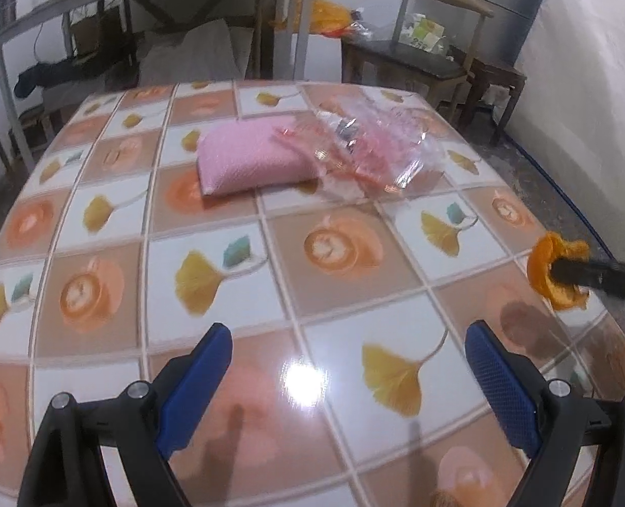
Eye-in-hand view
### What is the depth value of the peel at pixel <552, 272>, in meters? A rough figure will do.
0.17 meters

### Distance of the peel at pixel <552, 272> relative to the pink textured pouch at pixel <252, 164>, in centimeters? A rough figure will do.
25 centimeters

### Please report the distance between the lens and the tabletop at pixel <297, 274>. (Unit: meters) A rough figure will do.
0.22 meters

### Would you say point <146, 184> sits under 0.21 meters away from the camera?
nope

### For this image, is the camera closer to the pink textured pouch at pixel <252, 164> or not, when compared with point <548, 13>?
yep

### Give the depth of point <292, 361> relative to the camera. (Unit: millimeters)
177 millimeters

